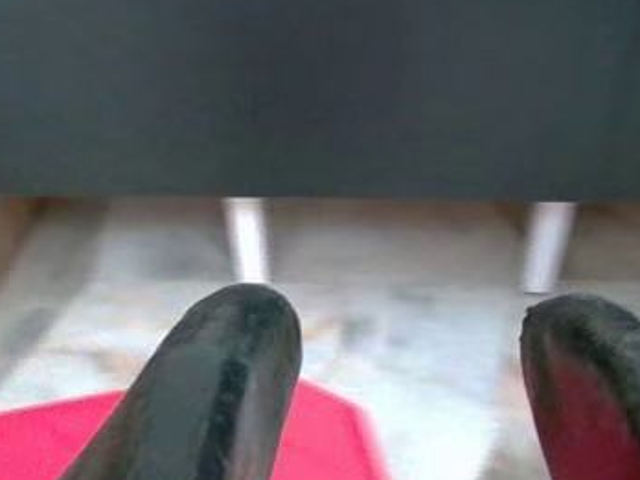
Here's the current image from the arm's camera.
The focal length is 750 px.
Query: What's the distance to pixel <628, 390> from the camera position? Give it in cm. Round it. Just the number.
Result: 7
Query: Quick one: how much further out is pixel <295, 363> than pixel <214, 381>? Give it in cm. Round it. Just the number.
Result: 3
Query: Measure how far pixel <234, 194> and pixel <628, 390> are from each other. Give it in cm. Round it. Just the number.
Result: 78
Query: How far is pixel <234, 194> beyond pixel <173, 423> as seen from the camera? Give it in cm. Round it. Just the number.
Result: 77
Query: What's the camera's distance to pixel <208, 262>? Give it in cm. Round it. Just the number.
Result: 106
